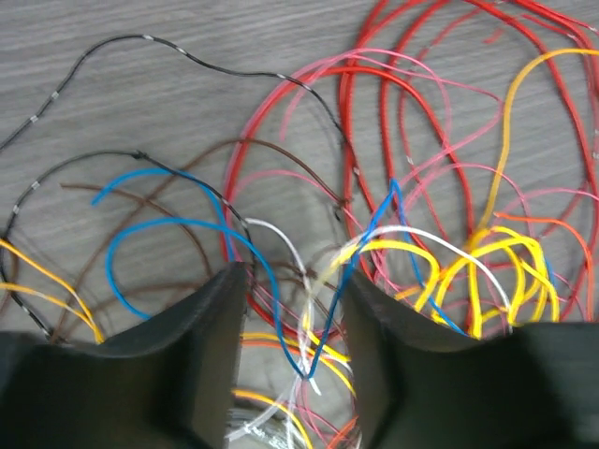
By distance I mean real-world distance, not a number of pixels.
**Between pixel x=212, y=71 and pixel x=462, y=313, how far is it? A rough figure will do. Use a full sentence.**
The segment joining pixel x=462, y=313 and pixel x=212, y=71 has a length of 19 centimeters.

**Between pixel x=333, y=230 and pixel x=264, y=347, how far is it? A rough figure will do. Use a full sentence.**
The segment joining pixel x=264, y=347 and pixel x=333, y=230 has a length of 7 centimeters.

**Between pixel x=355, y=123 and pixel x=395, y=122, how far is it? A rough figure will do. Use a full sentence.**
The segment joining pixel x=395, y=122 and pixel x=355, y=123 has a length of 2 centimeters.

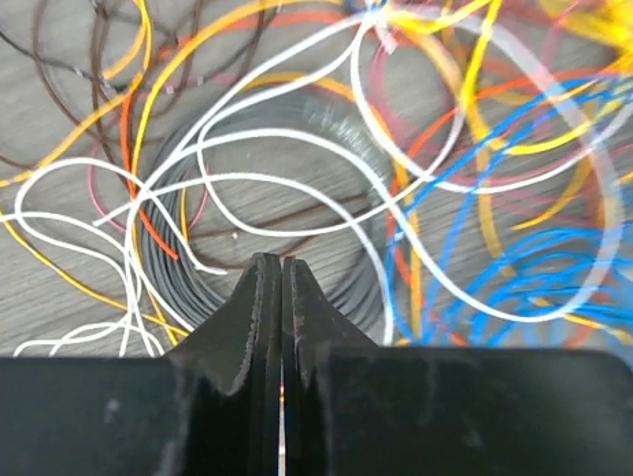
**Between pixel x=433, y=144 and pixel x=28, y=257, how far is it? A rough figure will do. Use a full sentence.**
The segment joining pixel x=28, y=257 and pixel x=433, y=144 has a length of 19 centimeters.

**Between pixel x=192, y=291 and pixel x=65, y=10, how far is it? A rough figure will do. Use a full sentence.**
The segment joining pixel x=65, y=10 and pixel x=192, y=291 has a length of 13 centimeters.

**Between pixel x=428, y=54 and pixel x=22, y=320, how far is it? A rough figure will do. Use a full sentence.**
The segment joining pixel x=22, y=320 and pixel x=428, y=54 has a length of 22 centimeters.

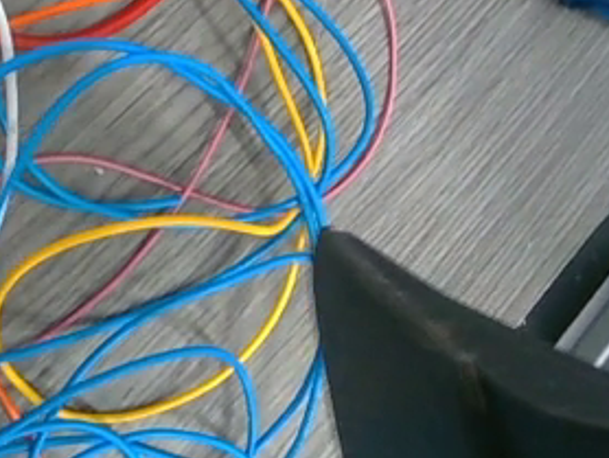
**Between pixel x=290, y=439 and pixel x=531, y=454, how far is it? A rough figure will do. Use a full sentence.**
The segment joining pixel x=531, y=454 and pixel x=290, y=439 has a length of 16 centimeters.

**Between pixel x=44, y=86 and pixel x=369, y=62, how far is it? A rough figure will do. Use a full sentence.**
The segment joining pixel x=369, y=62 and pixel x=44, y=86 has a length of 9 centimeters.

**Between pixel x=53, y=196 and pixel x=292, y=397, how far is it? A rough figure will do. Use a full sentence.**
The segment joining pixel x=292, y=397 and pixel x=53, y=196 has a length of 9 centimeters.

